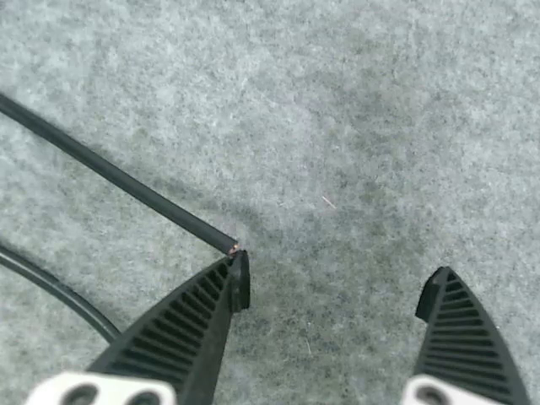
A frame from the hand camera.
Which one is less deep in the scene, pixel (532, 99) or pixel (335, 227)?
pixel (335, 227)

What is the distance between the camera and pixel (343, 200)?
about 15.8 cm

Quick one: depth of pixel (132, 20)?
about 15.1 cm

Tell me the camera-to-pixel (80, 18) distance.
about 14.7 cm

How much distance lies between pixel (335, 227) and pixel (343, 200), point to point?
about 1.2 cm

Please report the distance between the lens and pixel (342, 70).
about 16.7 cm

